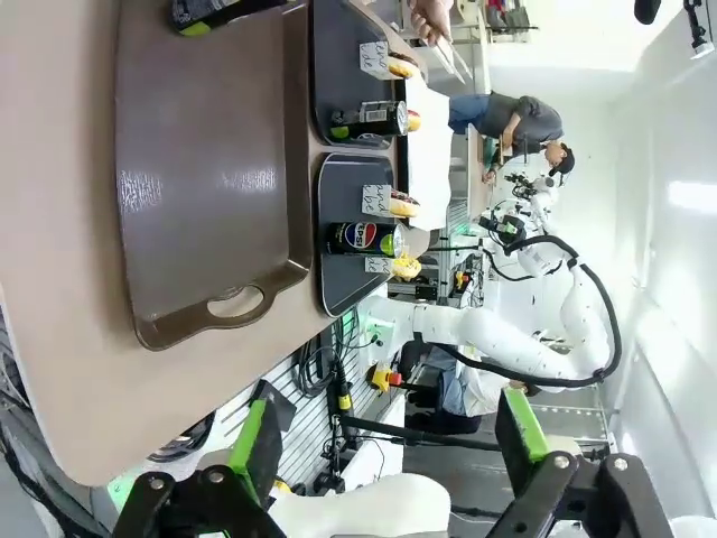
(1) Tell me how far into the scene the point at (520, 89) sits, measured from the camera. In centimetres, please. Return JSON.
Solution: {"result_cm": 376.8}
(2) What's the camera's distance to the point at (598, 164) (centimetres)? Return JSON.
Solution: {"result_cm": 379.3}
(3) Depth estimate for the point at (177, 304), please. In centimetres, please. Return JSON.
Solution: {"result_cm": 34.8}
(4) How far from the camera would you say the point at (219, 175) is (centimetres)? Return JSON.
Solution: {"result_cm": 37.8}
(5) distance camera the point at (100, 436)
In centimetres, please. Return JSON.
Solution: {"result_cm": 27.0}
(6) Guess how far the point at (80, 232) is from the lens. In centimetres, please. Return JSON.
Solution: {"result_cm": 24.6}
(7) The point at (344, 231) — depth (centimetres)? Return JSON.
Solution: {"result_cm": 61.7}
